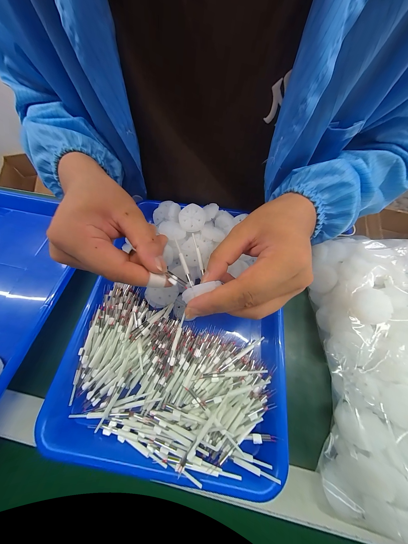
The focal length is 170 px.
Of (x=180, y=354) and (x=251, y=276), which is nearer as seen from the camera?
(x=251, y=276)

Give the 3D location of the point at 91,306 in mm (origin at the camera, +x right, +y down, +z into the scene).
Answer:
(-143, 44, 219)

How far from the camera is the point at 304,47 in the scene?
0.12m

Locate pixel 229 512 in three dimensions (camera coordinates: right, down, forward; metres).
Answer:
(0.081, 0.777, 0.556)

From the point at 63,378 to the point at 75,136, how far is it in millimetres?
267

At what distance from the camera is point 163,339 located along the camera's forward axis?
20.1 cm

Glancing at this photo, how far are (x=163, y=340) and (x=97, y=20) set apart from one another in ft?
0.92

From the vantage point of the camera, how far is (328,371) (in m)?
0.21

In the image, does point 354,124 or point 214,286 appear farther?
point 354,124

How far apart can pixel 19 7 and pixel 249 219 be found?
25.9 cm

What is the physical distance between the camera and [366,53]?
128 mm

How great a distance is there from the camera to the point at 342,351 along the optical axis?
0.19m

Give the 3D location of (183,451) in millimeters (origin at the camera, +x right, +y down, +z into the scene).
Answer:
(-19, 164, 157)

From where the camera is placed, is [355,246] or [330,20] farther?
[355,246]

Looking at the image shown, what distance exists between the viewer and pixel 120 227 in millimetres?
151

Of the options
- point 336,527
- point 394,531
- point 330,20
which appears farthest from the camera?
point 336,527

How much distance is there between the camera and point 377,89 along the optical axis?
0.493 ft

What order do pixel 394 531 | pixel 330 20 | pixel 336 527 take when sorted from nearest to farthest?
pixel 330 20 → pixel 394 531 → pixel 336 527

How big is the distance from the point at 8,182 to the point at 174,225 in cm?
99.7

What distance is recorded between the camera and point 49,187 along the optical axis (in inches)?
8.21

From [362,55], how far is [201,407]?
1.049 ft

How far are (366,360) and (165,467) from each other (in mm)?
221

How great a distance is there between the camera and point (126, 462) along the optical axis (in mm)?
164
